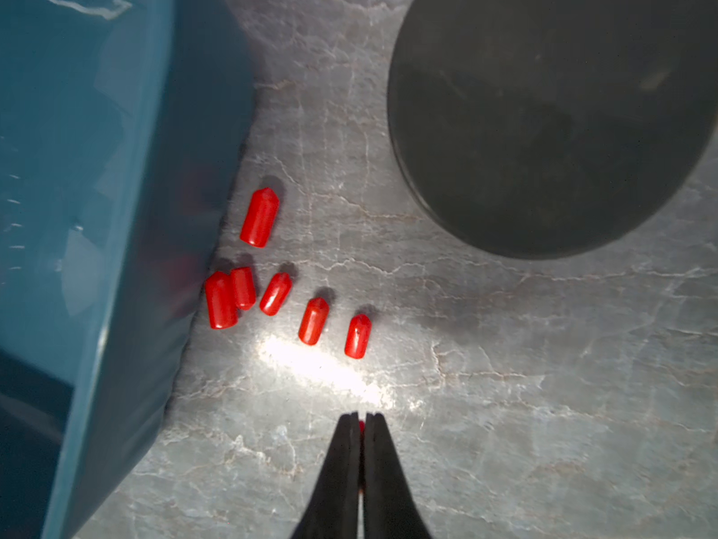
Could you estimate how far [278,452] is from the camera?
0.16m

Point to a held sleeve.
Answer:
(361,426)

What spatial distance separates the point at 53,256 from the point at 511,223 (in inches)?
8.07

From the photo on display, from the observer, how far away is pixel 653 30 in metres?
0.06

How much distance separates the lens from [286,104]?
0.13 m

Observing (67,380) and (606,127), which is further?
(67,380)

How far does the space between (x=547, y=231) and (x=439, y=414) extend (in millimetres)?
104

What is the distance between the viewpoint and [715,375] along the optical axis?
0.13 metres

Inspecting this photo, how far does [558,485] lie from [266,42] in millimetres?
224

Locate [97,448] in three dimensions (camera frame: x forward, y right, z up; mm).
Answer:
(95, -82, -52)

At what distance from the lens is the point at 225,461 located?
0.534 feet

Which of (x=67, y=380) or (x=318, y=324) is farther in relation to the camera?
(x=67, y=380)

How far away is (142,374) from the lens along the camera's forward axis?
0.11m

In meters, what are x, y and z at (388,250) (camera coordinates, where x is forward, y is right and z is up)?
(0.132, 0.013, 0.008)

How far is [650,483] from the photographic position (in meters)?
0.14

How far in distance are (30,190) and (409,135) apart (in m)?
0.19

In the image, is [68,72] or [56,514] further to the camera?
[68,72]

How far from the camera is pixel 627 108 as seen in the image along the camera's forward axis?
62mm

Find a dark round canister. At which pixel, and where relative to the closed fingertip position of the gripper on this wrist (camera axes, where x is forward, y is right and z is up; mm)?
[554, 126], offset (-32, 42, 77)
